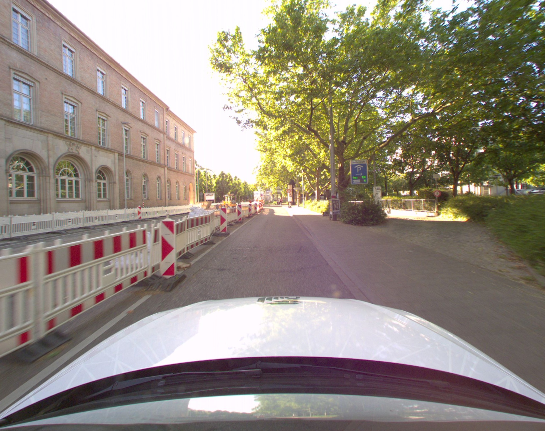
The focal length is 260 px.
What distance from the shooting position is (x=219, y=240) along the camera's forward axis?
33.1 ft

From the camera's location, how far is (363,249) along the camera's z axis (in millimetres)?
7530

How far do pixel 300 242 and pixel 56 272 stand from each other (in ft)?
23.2

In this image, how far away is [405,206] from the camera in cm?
2221

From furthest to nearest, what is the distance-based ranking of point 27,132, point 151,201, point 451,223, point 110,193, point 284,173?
point 284,173 → point 151,201 → point 110,193 → point 27,132 → point 451,223

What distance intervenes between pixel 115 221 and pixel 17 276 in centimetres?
1877

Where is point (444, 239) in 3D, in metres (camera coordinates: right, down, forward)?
(5.48, 0.72, 8.32)

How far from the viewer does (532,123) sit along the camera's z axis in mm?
13652

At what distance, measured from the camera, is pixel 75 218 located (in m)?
15.5

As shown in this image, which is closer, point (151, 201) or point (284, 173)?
point (151, 201)

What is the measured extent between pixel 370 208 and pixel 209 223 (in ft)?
27.7

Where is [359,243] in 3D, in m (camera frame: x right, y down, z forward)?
(2.77, 0.86, 8.39)

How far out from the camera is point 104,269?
3837 mm

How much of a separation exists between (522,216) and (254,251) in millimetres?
6726

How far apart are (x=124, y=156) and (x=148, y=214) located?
18.5ft

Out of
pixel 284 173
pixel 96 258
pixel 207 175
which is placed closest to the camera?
pixel 96 258

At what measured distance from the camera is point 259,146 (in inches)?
1220

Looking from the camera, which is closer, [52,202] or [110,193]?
[52,202]

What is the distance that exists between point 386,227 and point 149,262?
1002cm

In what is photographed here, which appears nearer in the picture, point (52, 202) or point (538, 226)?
point (538, 226)

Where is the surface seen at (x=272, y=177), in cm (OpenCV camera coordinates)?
(-2, -774, 5249)

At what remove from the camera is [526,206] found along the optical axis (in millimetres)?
5893

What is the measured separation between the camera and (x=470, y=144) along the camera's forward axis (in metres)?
21.3
